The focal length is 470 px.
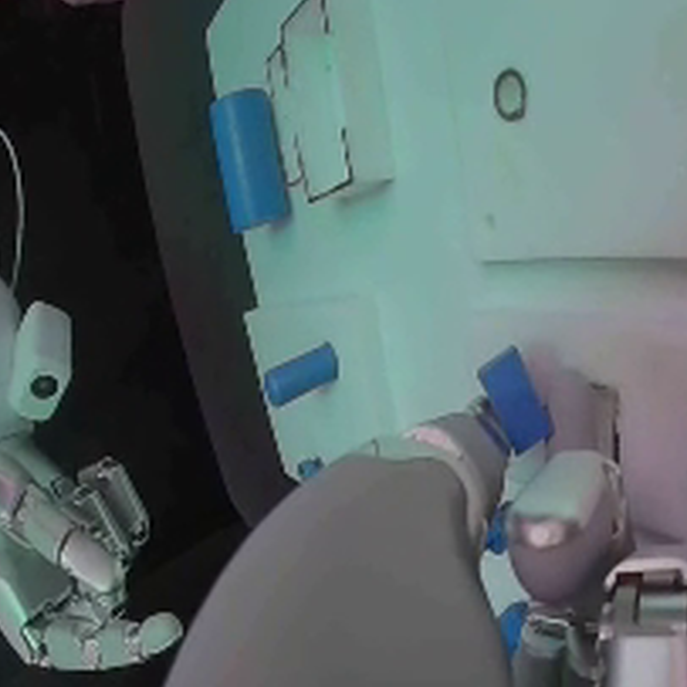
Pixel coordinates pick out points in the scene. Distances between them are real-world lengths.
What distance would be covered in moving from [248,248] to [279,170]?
0.093m

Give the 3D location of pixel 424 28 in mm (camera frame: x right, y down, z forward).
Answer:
(24, -95, 163)

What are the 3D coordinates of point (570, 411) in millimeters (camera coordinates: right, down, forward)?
(72, 15, 135)

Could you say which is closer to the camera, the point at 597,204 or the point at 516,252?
the point at 597,204

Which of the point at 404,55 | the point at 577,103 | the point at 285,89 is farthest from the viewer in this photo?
the point at 285,89

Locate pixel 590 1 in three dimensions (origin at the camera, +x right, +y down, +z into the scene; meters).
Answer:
(0.058, -0.077, 0.103)

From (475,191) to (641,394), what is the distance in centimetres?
7.5

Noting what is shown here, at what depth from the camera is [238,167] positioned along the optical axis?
9.77 inches

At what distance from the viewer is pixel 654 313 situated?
0.358 ft

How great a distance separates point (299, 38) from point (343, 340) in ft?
0.380

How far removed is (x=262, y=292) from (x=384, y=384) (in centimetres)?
13.8

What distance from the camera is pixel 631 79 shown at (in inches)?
3.88

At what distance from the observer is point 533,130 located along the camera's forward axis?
0.127m

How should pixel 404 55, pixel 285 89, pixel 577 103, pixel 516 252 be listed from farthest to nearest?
1. pixel 285 89
2. pixel 404 55
3. pixel 516 252
4. pixel 577 103

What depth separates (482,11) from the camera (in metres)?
0.134

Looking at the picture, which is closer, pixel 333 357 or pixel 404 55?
pixel 404 55

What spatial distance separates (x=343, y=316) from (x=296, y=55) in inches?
3.98

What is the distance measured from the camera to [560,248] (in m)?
0.127

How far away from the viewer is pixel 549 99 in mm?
120

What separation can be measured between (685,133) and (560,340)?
0.208 feet

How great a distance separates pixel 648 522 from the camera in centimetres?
11.6

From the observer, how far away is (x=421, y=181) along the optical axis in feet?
0.594

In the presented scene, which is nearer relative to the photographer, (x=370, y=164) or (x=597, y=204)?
(x=597, y=204)
